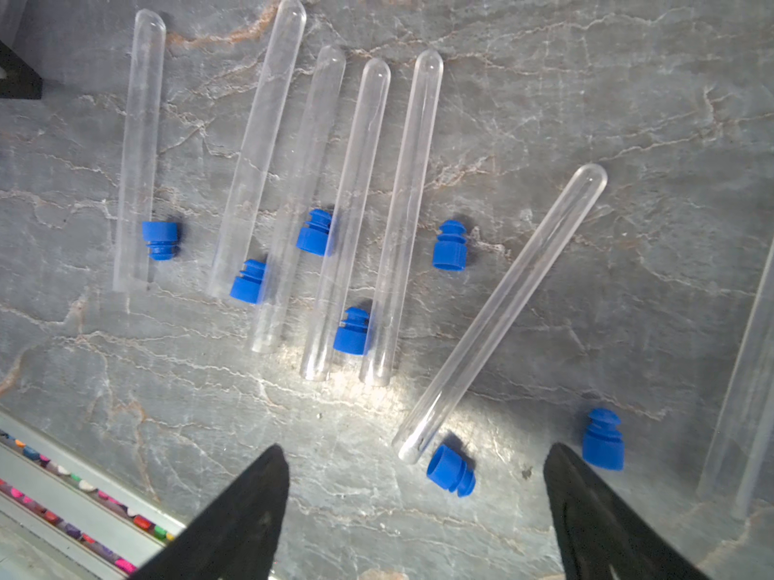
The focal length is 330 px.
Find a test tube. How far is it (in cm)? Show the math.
Location: (545, 244)
Endpoints: (399, 457), (599, 165)
Span in pixels = √((599 − 399)² + (457 − 165)²) = 354 px
Real span ≈ 15.9 cm
Depth = focal length × real span ÷ span in pixels = 330 × 15.9 ÷ 354 = 14.8 cm
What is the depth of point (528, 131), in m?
0.15
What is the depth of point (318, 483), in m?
0.17
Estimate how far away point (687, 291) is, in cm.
14.2
